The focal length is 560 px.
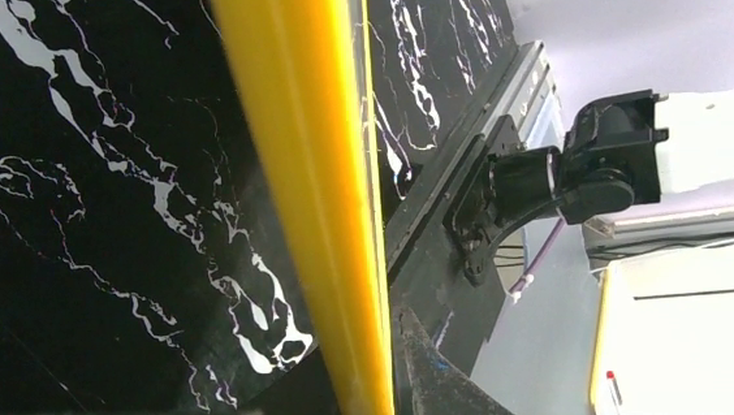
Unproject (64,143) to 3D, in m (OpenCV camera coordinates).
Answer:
(-0.107, -0.022, 0.204)

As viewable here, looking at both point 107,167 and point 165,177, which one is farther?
point 165,177

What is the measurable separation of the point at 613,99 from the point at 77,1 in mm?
383

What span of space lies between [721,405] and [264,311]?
9.471ft

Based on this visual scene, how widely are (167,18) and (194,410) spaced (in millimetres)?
166

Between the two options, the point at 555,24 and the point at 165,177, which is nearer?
the point at 165,177

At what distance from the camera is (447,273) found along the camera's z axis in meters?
0.426

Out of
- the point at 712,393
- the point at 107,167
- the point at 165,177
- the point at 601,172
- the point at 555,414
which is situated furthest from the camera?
the point at 712,393

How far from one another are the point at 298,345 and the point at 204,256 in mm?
72

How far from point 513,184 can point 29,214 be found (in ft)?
1.226

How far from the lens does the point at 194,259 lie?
24.0cm

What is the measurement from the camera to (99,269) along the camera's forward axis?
20.6 centimetres

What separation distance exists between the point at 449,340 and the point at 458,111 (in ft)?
0.651

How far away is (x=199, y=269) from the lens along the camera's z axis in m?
0.242

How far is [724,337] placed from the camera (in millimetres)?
2757

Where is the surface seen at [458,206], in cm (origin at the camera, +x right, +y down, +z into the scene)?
(7.4, -0.1, 45.1)

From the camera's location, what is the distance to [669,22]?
2.109ft

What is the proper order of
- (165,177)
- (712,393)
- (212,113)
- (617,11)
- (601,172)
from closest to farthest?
(165,177)
(212,113)
(601,172)
(617,11)
(712,393)

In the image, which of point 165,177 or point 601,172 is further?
point 601,172

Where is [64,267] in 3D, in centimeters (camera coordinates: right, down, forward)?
(-10.4, 2.1, 19.6)

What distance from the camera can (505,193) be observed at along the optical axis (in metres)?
0.483

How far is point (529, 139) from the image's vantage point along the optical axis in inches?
24.86

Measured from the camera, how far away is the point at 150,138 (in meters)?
0.233
